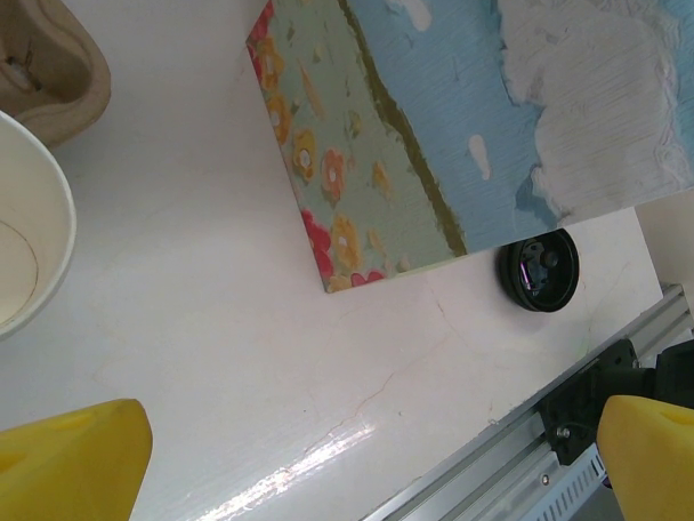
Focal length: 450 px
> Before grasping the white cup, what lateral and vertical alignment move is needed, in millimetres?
Slide 136 millimeters left and 13 millimeters up.
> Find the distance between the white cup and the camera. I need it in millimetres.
I'd estimate 180 millimeters.
